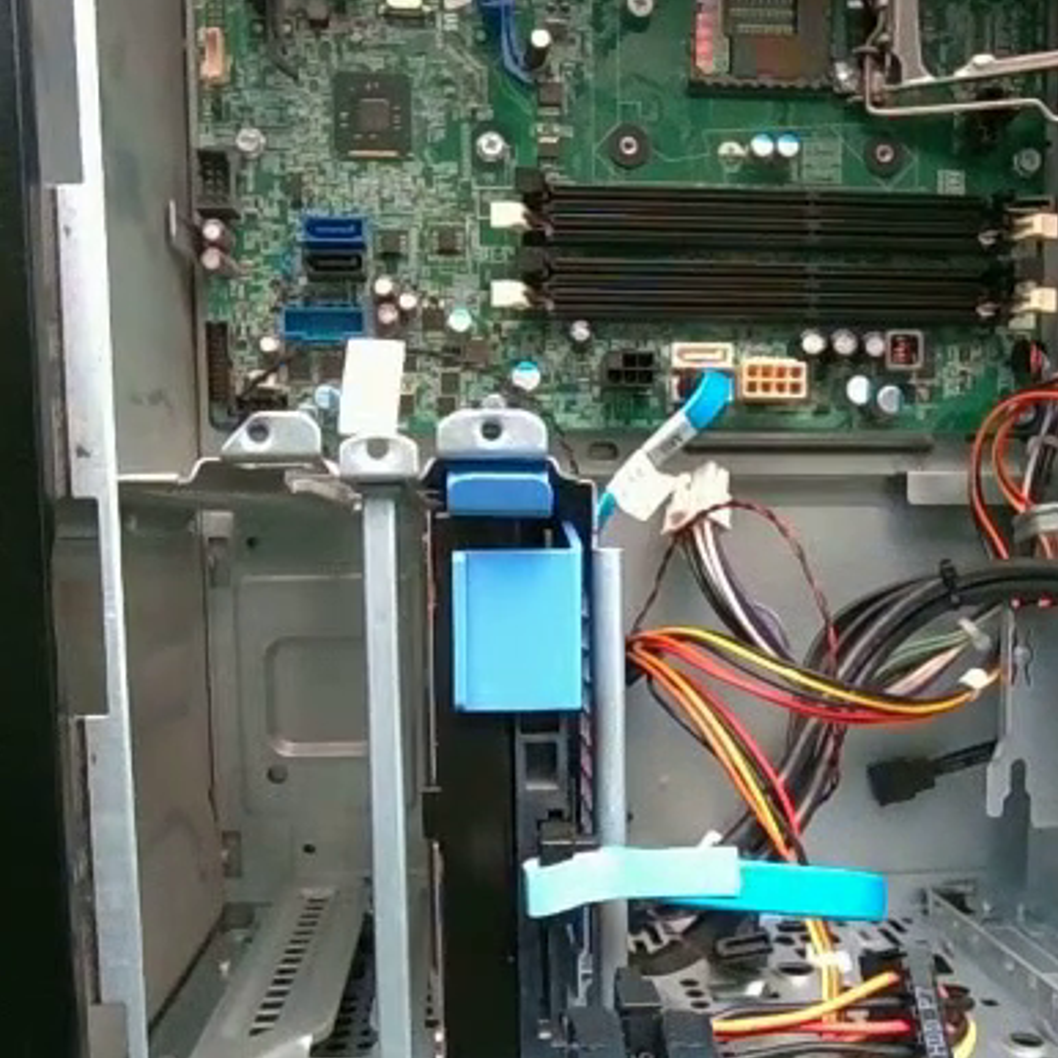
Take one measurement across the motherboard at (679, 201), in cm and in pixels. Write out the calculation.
Real size ≈ 23.1 cm
Endpoints: (198, 201), (1034, 201)
Size in the image = 1034 - 198 = 836 px
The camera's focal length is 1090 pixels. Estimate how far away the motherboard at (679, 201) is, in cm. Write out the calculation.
Depth = focal length · real size / size in the image = 1090 · 23.1 / 836 = 30.1 cm
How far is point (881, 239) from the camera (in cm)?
30.7
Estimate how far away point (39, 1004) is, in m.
0.155
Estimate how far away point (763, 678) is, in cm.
27.3
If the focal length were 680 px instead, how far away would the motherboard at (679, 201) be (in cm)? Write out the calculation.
Depth = focal length · real size / size in the image = 680 · 23.1 / 836 = 18.8 cm
